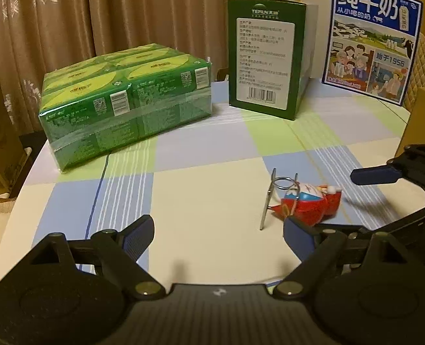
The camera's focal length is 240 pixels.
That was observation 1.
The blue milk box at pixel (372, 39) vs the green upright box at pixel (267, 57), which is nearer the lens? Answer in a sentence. Measured from the camera, the closer of the blue milk box at pixel (372, 39) and the green upright box at pixel (267, 57) is the green upright box.
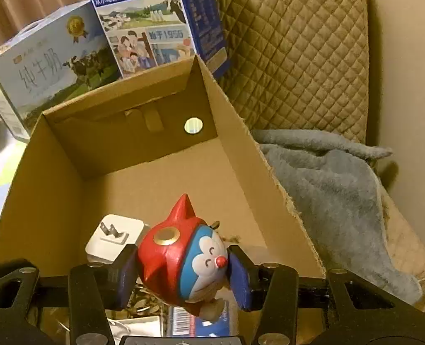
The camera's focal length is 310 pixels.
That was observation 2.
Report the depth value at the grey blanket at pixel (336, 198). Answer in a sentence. The grey blanket at pixel (336, 198) has a depth from the camera of 61.6 cm.
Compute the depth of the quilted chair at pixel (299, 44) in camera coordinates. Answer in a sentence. The distance from the camera to the quilted chair at pixel (299, 44) comes out to 62.6 cm.
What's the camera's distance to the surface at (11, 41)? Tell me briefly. The surface at (11, 41) is at a depth of 46.0 cm.
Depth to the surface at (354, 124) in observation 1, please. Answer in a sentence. The surface at (354, 124) in observation 1 is at a depth of 39.0 cm.
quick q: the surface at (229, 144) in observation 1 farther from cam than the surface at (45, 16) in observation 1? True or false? false
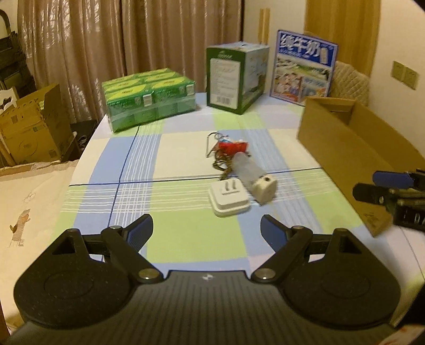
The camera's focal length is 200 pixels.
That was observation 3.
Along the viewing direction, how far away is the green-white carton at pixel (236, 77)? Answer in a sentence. The depth of the green-white carton at pixel (236, 77) is 52.5 cm.
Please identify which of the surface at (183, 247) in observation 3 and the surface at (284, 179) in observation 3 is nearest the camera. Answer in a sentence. The surface at (183, 247) in observation 3 and the surface at (284, 179) in observation 3 differ in depth, and the closer of them is the surface at (183, 247) in observation 3.
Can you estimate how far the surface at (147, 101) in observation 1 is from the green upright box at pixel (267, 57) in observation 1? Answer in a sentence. In the real scene, the green upright box at pixel (267, 57) in observation 1 and the surface at (147, 101) in observation 1 are separated by 19.8 cm, point to point.
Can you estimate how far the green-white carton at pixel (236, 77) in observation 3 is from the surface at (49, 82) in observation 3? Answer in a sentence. The distance from the surface at (49, 82) in observation 3 to the green-white carton at pixel (236, 77) in observation 3 is 164.5 cm.
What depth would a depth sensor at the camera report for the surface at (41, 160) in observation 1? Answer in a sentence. The surface at (41, 160) in observation 1 lies at roughly 32.7 cm from the camera.
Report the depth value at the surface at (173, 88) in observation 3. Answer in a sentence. From where the picture was taken, the surface at (173, 88) in observation 3 is about 52.4 cm away.
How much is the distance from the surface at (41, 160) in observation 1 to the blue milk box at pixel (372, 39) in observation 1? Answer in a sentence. In the real scene, the surface at (41, 160) in observation 1 and the blue milk box at pixel (372, 39) in observation 1 are separated by 71.1 cm, point to point.
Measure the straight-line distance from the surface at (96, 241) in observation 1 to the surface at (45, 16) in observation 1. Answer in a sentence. The surface at (45, 16) in observation 1 lies at a distance from the surface at (96, 241) in observation 1 of about 142.1 cm.
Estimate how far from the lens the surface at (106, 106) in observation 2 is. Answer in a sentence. The distance between the lens and the surface at (106, 106) in observation 2 is 36.2 cm.
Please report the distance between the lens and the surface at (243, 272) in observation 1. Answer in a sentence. The estimated depth of the surface at (243, 272) in observation 1 from the camera is 20.6 cm.
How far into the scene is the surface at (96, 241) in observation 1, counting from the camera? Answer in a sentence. The distance from the camera to the surface at (96, 241) in observation 1 is 8.8 cm.
